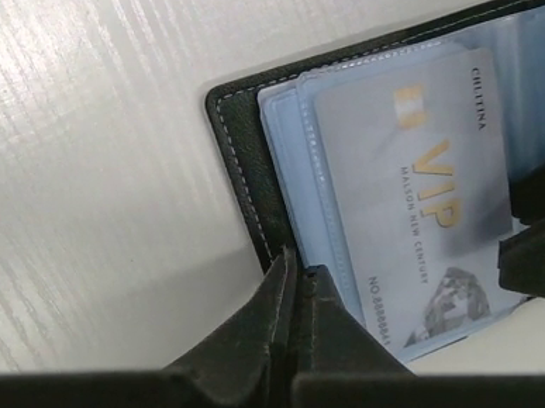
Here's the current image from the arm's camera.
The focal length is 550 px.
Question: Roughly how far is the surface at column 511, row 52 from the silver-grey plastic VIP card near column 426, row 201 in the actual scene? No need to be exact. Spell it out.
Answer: fifty-two millimetres

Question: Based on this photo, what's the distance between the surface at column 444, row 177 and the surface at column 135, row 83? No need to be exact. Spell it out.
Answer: ninety millimetres

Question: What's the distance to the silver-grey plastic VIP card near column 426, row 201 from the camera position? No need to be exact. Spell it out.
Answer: one hundred sixty-one millimetres

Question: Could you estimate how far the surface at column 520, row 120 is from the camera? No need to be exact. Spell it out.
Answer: one hundred sixty-three millimetres

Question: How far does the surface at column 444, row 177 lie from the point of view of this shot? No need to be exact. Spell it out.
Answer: one hundred sixty millimetres

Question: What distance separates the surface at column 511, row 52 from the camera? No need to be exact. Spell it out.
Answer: one hundred fifty-eight millimetres

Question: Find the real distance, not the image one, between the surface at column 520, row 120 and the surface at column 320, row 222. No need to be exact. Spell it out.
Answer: seventy millimetres

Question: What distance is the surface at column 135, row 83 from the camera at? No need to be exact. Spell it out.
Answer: one hundred forty-six millimetres

